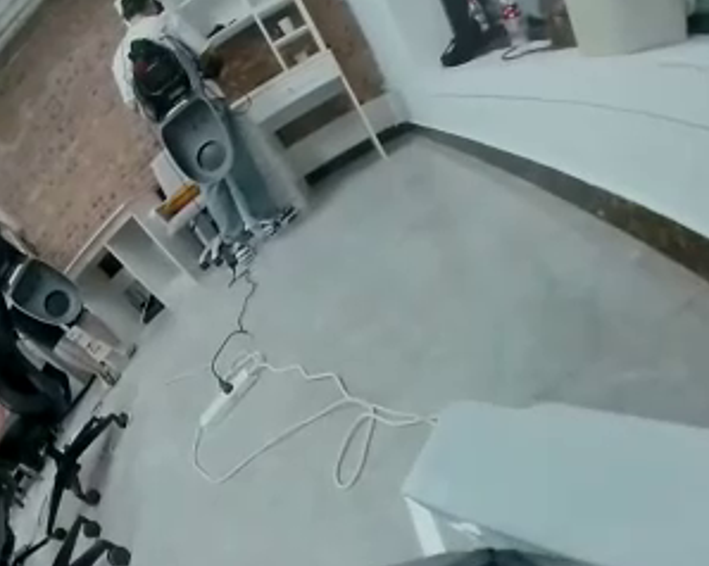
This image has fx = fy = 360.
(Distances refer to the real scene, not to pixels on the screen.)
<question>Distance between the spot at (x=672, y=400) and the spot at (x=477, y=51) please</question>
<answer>169.7 cm</answer>
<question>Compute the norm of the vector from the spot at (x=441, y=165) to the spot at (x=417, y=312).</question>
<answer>108.7 cm</answer>
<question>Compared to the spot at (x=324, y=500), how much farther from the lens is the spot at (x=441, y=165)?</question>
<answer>111.0 cm</answer>
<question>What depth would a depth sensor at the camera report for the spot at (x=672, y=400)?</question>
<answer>35.1 cm</answer>
